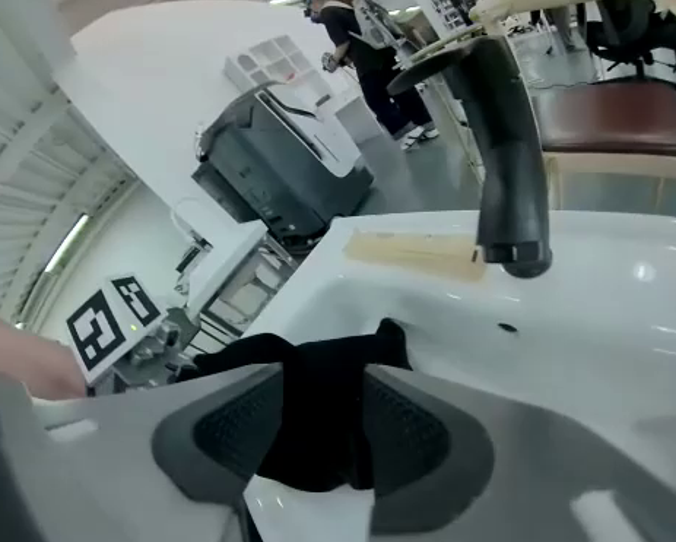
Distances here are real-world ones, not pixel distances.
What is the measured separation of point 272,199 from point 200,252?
1092 mm

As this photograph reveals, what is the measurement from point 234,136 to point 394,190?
1.086m

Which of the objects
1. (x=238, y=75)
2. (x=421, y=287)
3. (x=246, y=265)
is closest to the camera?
(x=421, y=287)

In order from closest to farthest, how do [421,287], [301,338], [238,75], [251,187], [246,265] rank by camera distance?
[421,287], [301,338], [246,265], [251,187], [238,75]

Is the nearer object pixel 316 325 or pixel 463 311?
pixel 463 311

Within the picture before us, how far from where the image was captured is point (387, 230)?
1.034 ft

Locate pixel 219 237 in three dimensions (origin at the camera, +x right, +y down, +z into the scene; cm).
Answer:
(-89.1, -25.0, 152.4)

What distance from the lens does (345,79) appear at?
2.722m

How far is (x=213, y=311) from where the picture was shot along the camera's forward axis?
35.09 inches

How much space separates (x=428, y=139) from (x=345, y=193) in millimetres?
1009

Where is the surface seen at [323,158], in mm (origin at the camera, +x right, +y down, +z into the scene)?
(-89, -733, 1337)

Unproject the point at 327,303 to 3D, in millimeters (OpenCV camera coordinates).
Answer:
(-16, 52, 356)

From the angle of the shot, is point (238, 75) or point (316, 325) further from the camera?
point (238, 75)

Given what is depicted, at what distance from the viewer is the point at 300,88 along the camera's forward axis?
2.335 metres

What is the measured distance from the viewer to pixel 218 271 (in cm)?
86.3

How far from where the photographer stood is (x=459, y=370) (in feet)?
0.823

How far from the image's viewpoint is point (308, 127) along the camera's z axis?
4.141 feet

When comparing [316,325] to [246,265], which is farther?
[246,265]

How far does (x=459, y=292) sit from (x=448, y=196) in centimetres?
111.2

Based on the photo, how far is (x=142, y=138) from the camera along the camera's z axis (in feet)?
3.655

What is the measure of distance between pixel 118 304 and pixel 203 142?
1.375 meters

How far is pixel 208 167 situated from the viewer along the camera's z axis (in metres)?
1.518

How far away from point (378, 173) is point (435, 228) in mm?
1779
